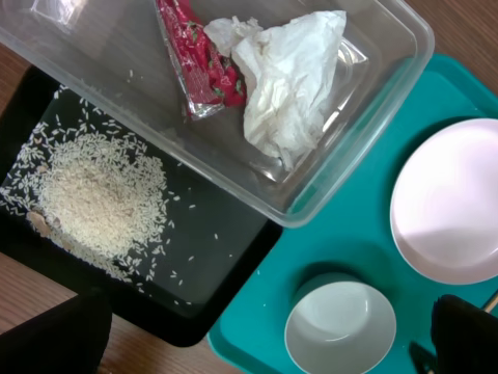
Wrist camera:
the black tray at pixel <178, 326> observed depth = 15 inches
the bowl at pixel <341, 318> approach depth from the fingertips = 9 inches
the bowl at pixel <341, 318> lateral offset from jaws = Right 3 inches
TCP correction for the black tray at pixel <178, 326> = Left 4 inches / down 9 inches
